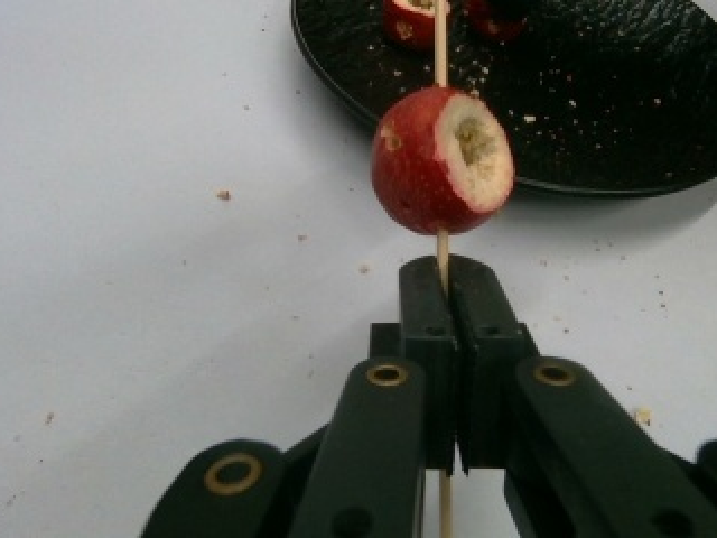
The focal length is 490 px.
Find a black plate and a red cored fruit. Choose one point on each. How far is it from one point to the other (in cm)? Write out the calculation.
Black plate: at (617, 90), depth ≈ 22.0 cm
Red cored fruit: at (442, 162), depth ≈ 7.9 cm
Difference across the image ≈ 11.3 cm
Depth difference = 22.0 − 7.9 = 14.1 cm
Distance = √(difference across the image² + depth difference²) = √(11.3² + 14.1²) = 18.1 cm
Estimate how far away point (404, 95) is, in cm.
19.0
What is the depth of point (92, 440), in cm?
12.0
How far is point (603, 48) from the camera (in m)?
0.240
